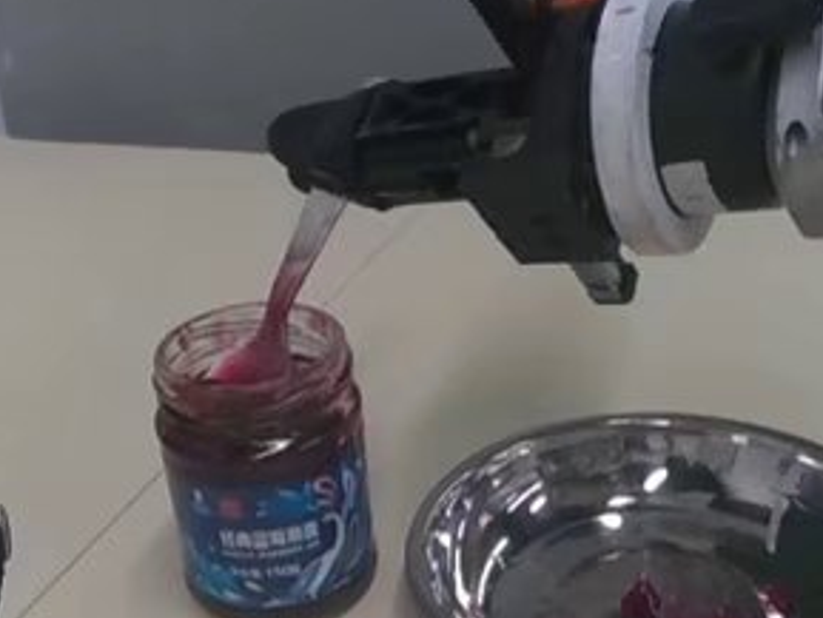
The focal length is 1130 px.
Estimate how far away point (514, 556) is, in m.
0.32
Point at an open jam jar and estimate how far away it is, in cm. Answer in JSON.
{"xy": [260, 468], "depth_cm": 28.5}
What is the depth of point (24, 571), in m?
0.36
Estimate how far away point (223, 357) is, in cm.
29.1
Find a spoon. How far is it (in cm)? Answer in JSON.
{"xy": [277, 289], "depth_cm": 30.4}
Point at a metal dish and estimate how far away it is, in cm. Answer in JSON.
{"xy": [642, 608], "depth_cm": 29.8}
